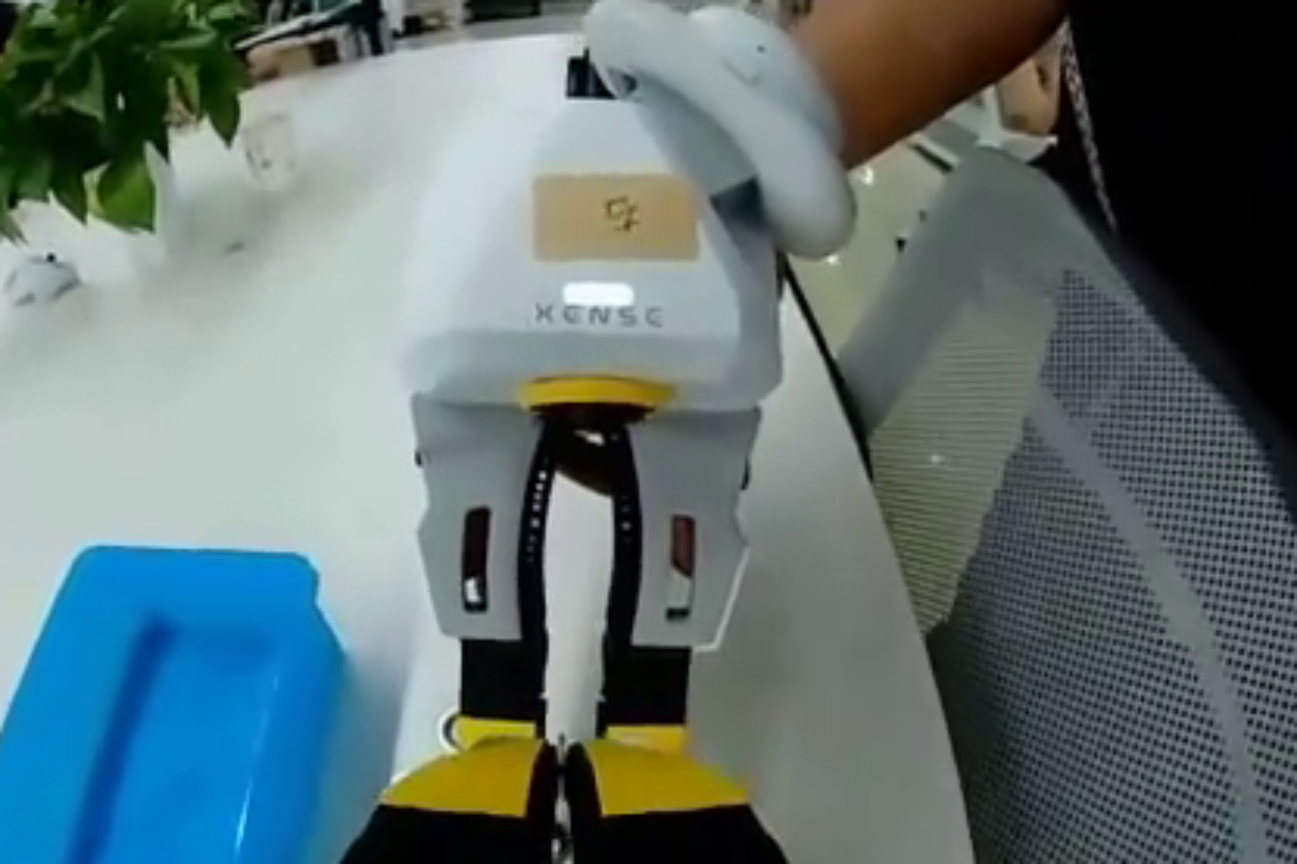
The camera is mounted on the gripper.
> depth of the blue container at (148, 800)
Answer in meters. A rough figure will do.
0.19 m
